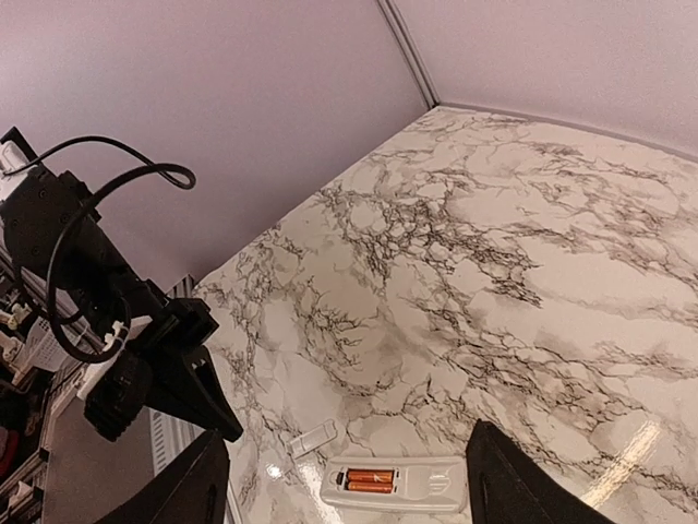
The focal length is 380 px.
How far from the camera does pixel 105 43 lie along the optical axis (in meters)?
0.543

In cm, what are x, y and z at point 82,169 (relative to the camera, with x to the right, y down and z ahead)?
(-51.5, -17.9, 61.4)

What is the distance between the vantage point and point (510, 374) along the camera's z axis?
1.020 feet

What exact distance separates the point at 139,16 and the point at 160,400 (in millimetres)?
703

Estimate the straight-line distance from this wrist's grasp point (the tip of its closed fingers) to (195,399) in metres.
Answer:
0.182

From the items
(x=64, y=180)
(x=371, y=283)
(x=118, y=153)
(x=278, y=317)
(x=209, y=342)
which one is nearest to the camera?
(x=64, y=180)

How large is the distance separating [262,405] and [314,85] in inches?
25.67

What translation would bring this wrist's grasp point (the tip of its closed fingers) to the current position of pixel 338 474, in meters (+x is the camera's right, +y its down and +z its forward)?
(-0.004, 0.142, 0.208)

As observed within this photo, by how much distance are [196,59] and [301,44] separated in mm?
225

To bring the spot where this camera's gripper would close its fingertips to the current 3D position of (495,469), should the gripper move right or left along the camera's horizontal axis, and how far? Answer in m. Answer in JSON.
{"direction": "right", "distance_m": 0.037}

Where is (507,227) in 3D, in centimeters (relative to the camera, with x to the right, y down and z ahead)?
(21.2, -4.0, 44.4)

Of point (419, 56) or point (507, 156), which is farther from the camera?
point (419, 56)

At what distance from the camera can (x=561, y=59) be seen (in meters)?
0.477

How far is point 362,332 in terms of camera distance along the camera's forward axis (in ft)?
1.452

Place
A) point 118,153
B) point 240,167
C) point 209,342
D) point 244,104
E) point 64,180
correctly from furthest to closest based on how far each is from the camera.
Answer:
point 240,167 → point 244,104 → point 118,153 → point 209,342 → point 64,180

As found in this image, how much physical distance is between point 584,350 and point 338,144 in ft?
2.272

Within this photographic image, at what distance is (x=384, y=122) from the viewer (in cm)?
87.0

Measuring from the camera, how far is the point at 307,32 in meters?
0.709

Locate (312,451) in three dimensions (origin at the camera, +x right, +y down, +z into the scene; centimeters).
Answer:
(-2.9, 19.8, 35.5)

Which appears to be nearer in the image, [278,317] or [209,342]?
[278,317]

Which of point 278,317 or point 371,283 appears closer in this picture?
point 371,283

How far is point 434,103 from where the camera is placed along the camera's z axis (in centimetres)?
88.6

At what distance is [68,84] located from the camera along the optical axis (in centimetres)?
54.3

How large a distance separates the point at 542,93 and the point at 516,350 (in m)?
0.495

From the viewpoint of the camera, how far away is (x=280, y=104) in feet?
2.461

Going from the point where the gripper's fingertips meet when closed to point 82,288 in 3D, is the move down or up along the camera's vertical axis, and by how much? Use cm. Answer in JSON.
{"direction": "up", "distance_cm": 3.0}

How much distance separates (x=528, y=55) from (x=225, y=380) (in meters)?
0.722
